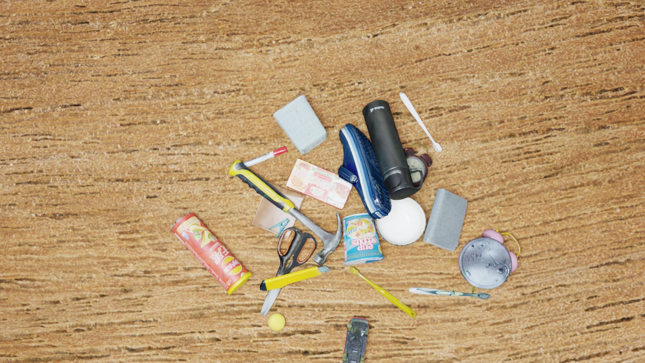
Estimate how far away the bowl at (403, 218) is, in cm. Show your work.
Opposite edges: (375, 221), (426, 221)
Actual size across the view ≈ 12.1 cm
Size in the image = 426 - 375 = 51 px
Focal length ≈ 460 px
Depth = focal length × actual size / size in the image = 460 × 12.1 / 51 = 109.1 cm
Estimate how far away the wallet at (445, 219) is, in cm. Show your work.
Opposite edges: (453, 193), (438, 247)
Actual size across the view ≈ 13.2 cm
Size in the image = √((453 - 438)² + (247 - 193)²) = 56 px
Depth = focal length × actual size / size in the image = 460 × 13.2 / 56 = 108.4 cm
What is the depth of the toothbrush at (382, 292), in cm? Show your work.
Opposite edges: (350, 267), (415, 316)
Actual size across the view ≈ 19.5 cm
Size in the image = √((415 - 350)² + (316 - 267)²) = 81 px
Depth = focal length × actual size / size in the image = 460 × 19.5 / 81 = 110.7 cm
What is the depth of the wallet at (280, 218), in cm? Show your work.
Opposite edges: (293, 191), (275, 237)
Actual size across the view ≈ 12.3 cm
Size in the image = √((293 - 275)² + (237 - 191)²) = 49 px
Depth = focal length × actual size / size in the image = 460 × 12.3 / 49 = 115.5 cm
